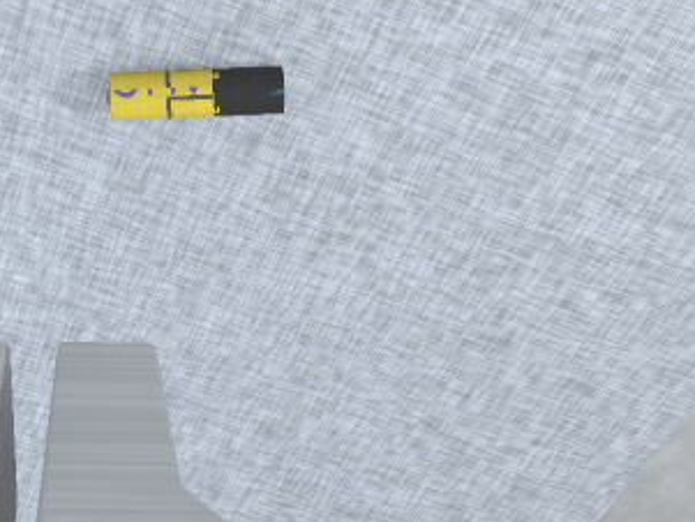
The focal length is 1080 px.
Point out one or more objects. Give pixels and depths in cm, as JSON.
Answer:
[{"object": "battery", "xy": [197, 93], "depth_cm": 39.4}]

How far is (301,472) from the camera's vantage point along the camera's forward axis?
52.8 centimetres

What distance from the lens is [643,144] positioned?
0.453 m

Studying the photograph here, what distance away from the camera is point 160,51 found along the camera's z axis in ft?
1.317

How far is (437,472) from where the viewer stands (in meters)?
0.539

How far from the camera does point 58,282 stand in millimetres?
451
